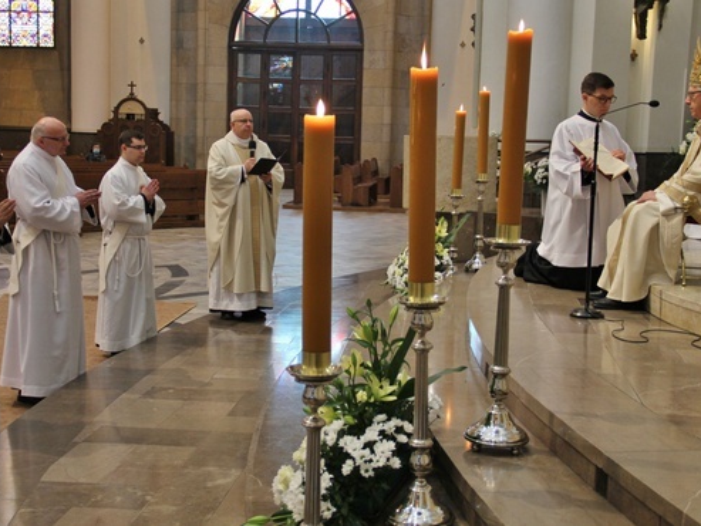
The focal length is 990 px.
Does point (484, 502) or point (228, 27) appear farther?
point (228, 27)

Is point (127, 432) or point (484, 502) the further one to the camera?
point (127, 432)

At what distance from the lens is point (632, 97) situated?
1156 cm

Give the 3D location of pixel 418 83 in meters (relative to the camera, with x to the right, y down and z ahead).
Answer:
(0.17, -0.46, 2.51)

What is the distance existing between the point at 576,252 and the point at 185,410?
2.75 m

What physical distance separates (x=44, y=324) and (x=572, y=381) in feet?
11.6

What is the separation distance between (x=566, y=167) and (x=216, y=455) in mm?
3012

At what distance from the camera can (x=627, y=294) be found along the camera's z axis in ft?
18.5

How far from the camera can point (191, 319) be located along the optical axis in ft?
28.7

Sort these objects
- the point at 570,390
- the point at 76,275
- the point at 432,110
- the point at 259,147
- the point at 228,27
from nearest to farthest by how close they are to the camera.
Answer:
the point at 432,110
the point at 570,390
the point at 76,275
the point at 259,147
the point at 228,27

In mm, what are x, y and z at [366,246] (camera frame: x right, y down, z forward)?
(219, -230, 13868)

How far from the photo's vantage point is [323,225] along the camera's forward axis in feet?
7.30

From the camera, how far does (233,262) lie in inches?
326

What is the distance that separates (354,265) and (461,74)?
37.5 ft

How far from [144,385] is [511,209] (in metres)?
3.54

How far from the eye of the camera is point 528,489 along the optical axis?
301 centimetres

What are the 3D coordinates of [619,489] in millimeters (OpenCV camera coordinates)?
(785, 663, 2902)

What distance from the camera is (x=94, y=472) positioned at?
14.7ft

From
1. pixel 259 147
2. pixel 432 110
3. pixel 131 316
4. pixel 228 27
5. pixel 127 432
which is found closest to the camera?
pixel 432 110

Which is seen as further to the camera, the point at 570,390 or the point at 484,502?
the point at 570,390

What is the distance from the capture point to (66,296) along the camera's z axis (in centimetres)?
614

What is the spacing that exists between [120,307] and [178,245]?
6.96 metres

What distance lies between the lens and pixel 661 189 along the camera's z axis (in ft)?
18.8
